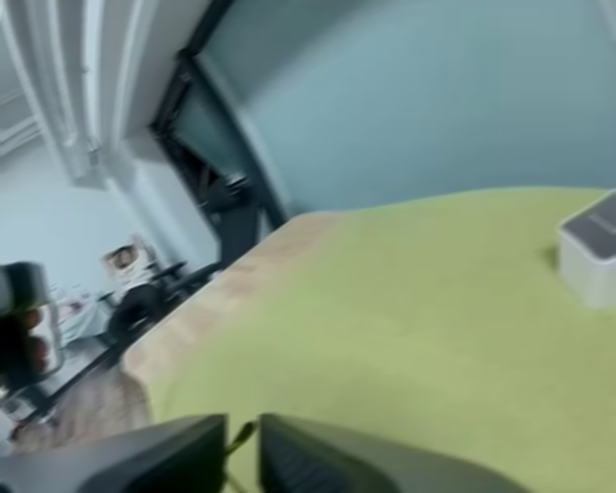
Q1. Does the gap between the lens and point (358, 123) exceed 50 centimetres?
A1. Yes.

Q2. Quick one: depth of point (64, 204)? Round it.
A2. 180 centimetres.

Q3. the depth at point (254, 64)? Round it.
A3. 110 centimetres.

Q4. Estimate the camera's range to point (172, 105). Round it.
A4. 147 centimetres.

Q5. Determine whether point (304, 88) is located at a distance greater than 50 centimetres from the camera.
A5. Yes.

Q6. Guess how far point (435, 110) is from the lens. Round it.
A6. 82 centimetres.

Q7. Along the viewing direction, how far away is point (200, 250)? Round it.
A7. 202 centimetres.

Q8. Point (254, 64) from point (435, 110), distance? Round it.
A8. 84 centimetres.

